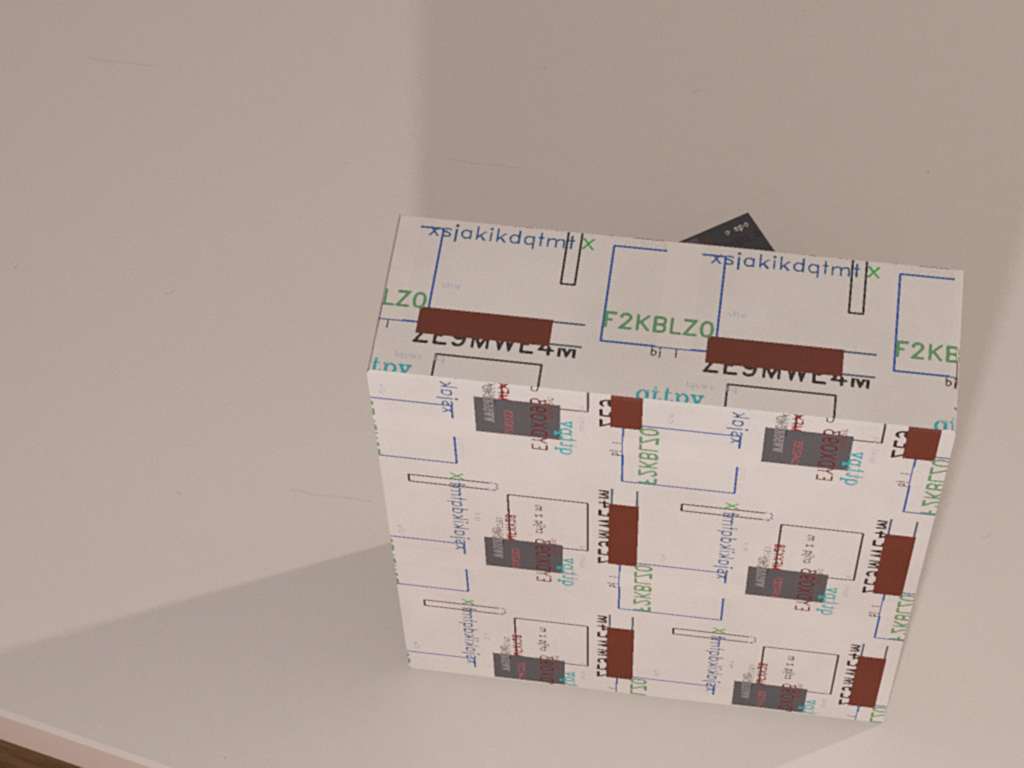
Q: what is distance of the box at (661, 461) to the camera
Use a full sentence.
A: In this image, the depth of the box at (661, 461) is roughly 74.9 cm.
Q: what depth is the point at (756, 741) at
Use a full sentence.
A: The range from the camera to the point at (756, 741) is 88.6 cm.
Q: From where the camera sits, does the point at (359, 473) lie nearer than the point at (799, 370)? (Y/N)
A: N
Q: How far into the scene is the point at (589, 327), counting from the camera? Use a full sentence.
A: Along the camera's viewing axis, the point at (589, 327) is 73.5 cm out.
Q: Camera distance of the point at (751, 570)? Use a full sentence.
A: Seen from the camera, the point at (751, 570) lies at a depth of 80.1 cm.
Q: the depth at the point at (950, 260)? Use a full sentence.
A: The point at (950, 260) appears at a camera distance of 99.9 cm.
Q: What is the depth value of the point at (491, 626)? Use a full sentence.
A: Measured from the camera, the point at (491, 626) is 86.5 cm away.
